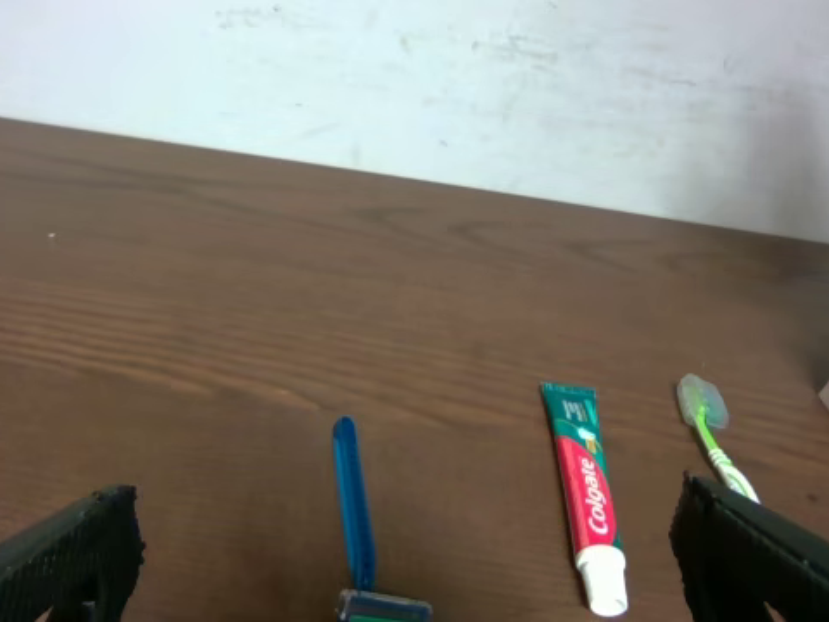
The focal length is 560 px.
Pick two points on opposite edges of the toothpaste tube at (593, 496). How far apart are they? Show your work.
Real span ≈ 2.2 cm
Edges: (567, 502), (609, 494)
Span in pixels = √((609 − 567)² + (502 − 494)²) = 43 px
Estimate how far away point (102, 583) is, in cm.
8.7
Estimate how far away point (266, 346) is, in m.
0.36
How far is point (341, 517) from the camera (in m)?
0.27
